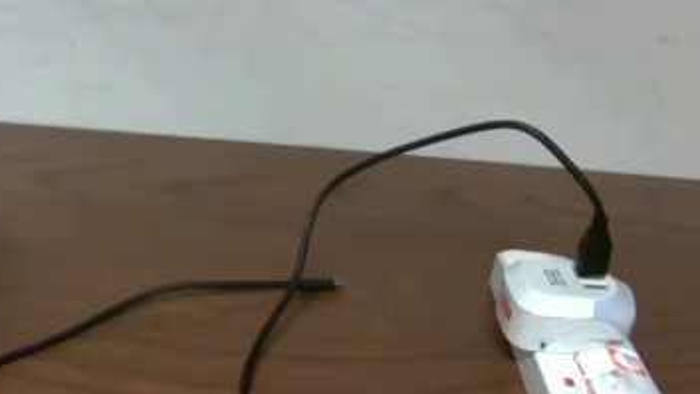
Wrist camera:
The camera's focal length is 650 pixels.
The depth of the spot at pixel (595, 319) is 33.0 cm.
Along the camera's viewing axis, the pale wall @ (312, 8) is 56.3 cm out.
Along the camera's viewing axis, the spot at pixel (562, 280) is 34.5 cm out.
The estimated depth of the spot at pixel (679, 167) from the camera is 61.2 cm.
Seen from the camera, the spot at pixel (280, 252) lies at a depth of 44.7 cm.
